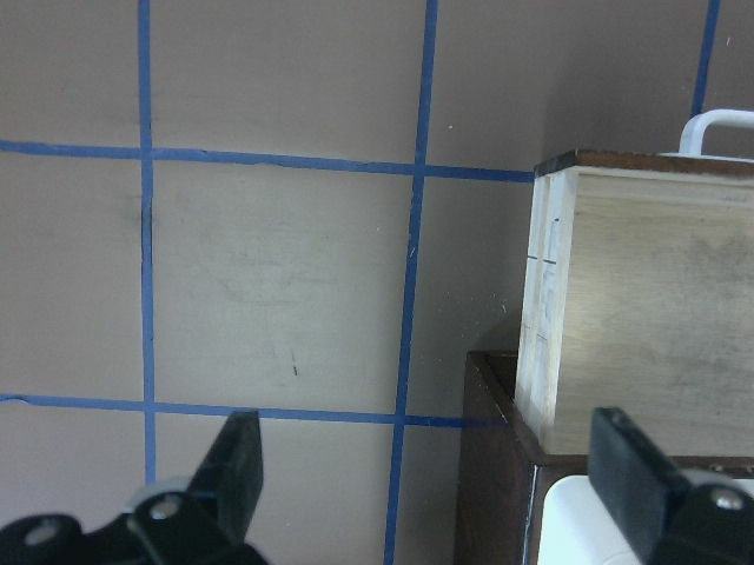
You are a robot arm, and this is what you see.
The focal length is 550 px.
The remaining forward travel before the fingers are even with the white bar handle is 20.7 centimetres.
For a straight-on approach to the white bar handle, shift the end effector 19.9 centimetres right and 10.0 centimetres up.
